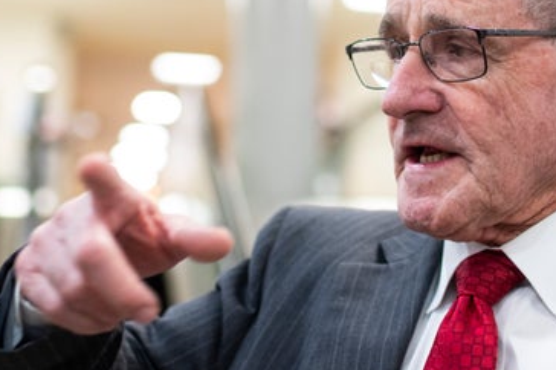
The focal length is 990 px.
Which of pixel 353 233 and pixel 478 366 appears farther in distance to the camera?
pixel 353 233

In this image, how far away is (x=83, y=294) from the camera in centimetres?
119

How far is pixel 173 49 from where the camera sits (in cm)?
1632

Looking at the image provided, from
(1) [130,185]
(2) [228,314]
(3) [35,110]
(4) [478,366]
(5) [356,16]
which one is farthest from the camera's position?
(5) [356,16]

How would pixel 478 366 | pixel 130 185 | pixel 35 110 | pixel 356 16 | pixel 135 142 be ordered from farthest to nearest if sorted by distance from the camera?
pixel 135 142, pixel 356 16, pixel 35 110, pixel 478 366, pixel 130 185

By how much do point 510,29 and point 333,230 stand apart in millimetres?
525

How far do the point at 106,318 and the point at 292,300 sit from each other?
58cm

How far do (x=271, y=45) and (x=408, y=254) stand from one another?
21.2 feet

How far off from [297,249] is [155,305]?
710 mm

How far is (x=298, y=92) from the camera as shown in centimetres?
821

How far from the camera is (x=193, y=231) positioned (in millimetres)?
1226

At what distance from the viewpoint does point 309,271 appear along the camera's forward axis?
180cm

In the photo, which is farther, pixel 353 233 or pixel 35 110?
pixel 35 110

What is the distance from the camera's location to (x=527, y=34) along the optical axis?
1.58m

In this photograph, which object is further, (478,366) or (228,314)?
(228,314)

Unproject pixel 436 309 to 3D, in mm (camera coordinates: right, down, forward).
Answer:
(273, 215, 1690)

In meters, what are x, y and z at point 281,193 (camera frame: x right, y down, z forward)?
(0.03, 0.07, 8.24)

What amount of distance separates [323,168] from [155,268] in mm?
8729

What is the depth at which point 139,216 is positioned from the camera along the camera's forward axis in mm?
1234

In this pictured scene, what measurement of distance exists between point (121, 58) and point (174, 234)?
16321mm

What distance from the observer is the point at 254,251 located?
6.09ft

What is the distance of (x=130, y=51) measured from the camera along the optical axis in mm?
16443

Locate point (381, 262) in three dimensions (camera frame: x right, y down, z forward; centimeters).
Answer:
(19, 14, 180)
